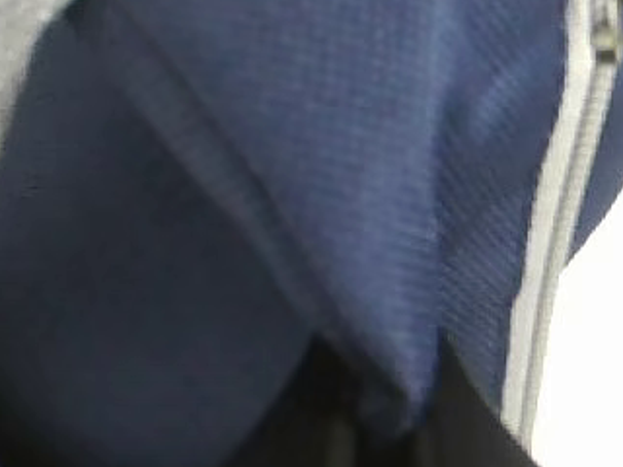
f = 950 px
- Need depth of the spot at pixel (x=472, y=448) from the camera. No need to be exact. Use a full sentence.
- The distance between the camera and the spot at pixel (x=472, y=448) comes out to 9 centimeters.
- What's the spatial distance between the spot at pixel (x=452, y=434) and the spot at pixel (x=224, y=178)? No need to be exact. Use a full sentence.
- From the spot at pixel (x=452, y=434) to the spot at pixel (x=224, y=178) it is 4 centimeters.
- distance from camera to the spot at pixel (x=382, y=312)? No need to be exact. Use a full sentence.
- The spot at pixel (x=382, y=312) sits 10 centimeters from the camera.
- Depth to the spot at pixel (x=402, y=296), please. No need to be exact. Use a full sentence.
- The photo places the spot at pixel (x=402, y=296) at a depth of 10 centimeters.
